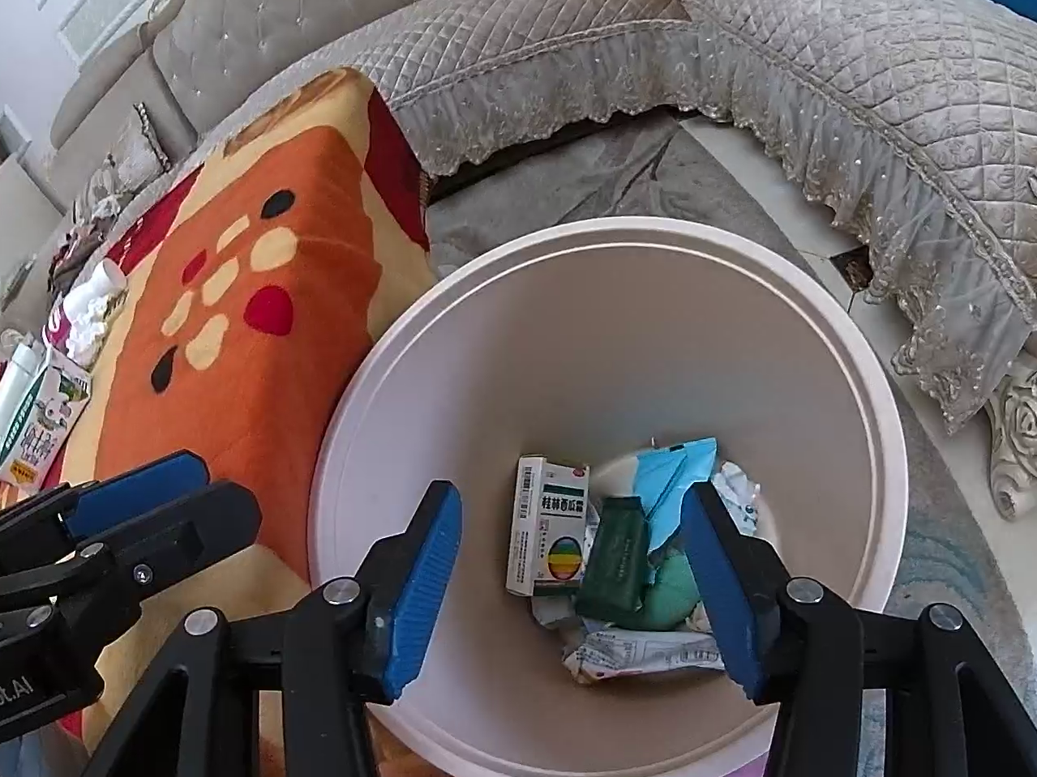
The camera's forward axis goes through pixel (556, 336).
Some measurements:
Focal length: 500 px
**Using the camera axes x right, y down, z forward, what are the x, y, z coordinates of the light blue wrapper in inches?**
(3.4, 3.2, 14.8)

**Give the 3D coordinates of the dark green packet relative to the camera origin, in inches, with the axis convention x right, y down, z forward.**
(1.7, 5.4, 13.7)

